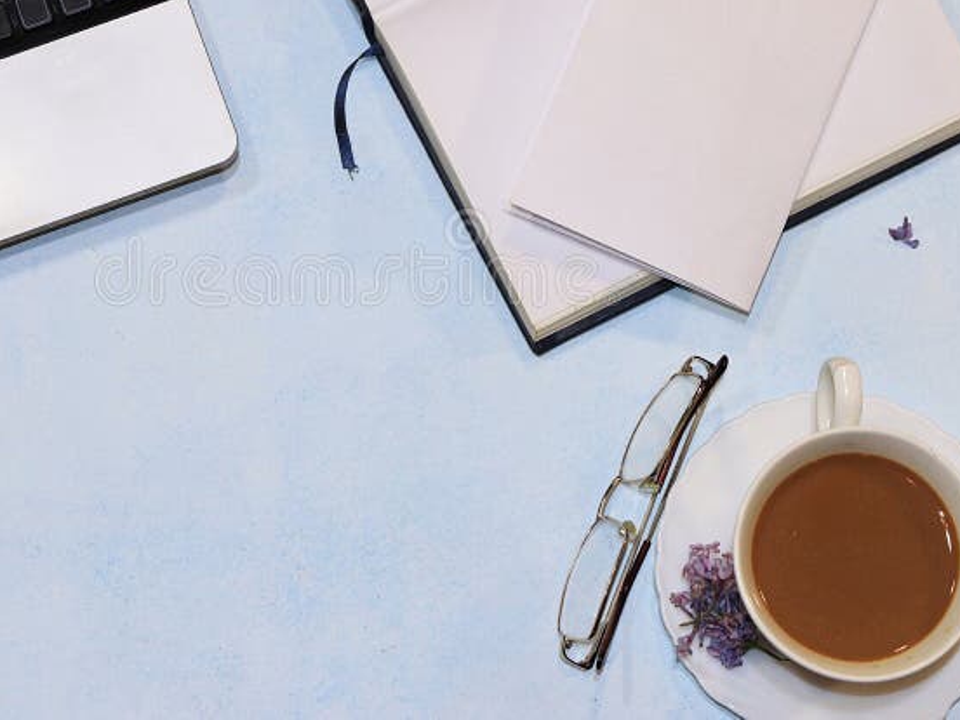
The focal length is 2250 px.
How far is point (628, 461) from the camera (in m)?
0.913
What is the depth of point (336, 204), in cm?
94.0
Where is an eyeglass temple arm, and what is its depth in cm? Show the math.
Pixel: (653, 527)
Opposite edges: (593, 666), (722, 357)
Apparent size = sqrt((722 - 593)^2 + (666 - 357)^2) = 335 px
True size ≈ 13.5 cm
Distance = focal length * true size / apparent size = 2250 * 13.5 / 335 = 90.7 cm
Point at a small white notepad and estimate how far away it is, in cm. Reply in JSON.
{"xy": [700, 89], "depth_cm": 88.7}
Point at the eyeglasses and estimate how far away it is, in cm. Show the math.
Pixel: (630, 534)
Opposite edges: (567, 660), (700, 357)
Apparent size = sqrt((700 - 567)^2 + (660 - 357)^2) = 331 px
True size ≈ 13.3 cm
Distance = focal length * true size / apparent size = 2250 * 13.3 / 331 = 90.4 cm
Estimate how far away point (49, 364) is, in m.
0.933
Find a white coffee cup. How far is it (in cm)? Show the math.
Pixel: (905, 453)
Opposite edges: (825, 366), (905, 675)
Apparent size = sqrt((905 - 825)^2 + (675 - 366)^2) = 319 px
True size ≈ 12.0 cm
Distance = focal length * true size / apparent size = 2250 * 12.0 / 319 = 84.6 cm
